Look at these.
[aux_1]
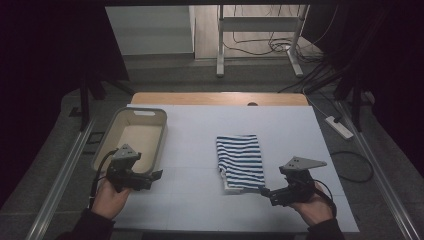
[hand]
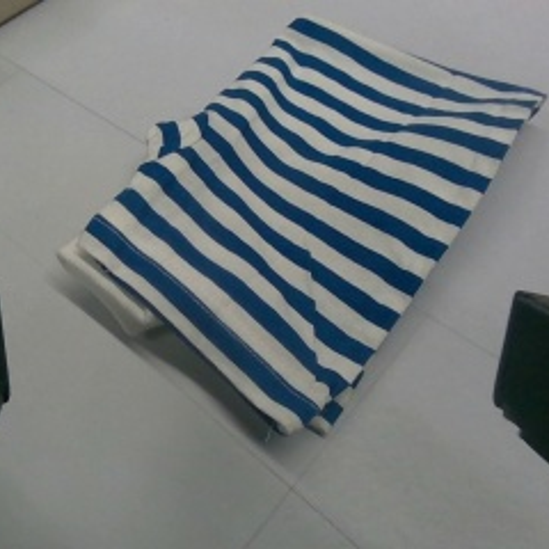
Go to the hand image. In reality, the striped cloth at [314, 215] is 13.3 cm wide.
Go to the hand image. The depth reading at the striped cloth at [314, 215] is 22.8 cm.
